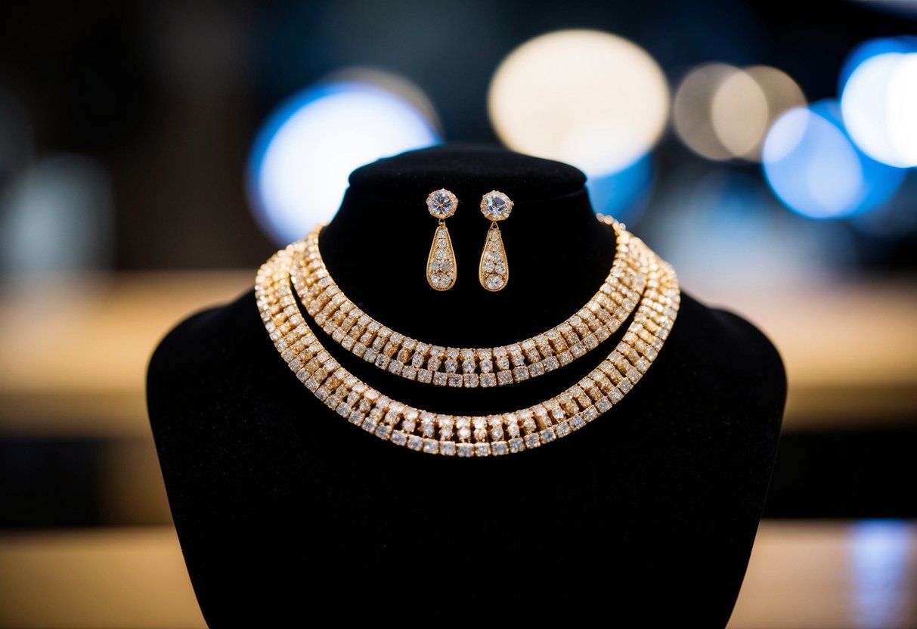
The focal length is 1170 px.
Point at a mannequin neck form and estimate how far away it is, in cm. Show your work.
Pixel: (410, 229)
Edge pixels: (319, 240), (614, 249)
Size in pixels = sqrt((614 - 319)**2 + (249 - 240)**2) = 295 px
Physical size ~ 11.3 cm
Depth = focal length * physical size / size in pixels = 1170 * 11.3 / 295 = 44.8 cm
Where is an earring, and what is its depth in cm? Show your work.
Pixel: (441, 242)
Edge pixels: (441, 289), (443, 188)
Size in pixels = sqrt((443 - 441)**2 + (289 - 188)**2) = 101 px
Physical size ~ 3.8 cm
Depth = focal length * physical size / size in pixels = 1170 * 3.8 / 101 = 44.0 cm
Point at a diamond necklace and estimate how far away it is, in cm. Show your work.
Pixel: (468, 426)
Edge pixels: (284, 360), (644, 371)
Size in pixels = sqrt((644 - 284)**2 + (371 - 360)**2) = 360 px
Physical size ~ 13.6 cm
Depth = focal length * physical size / size in pixels = 1170 * 13.6 / 360 = 44.2 cm
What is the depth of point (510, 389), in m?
0.441
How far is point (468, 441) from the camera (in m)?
0.428
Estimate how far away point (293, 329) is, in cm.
45.8
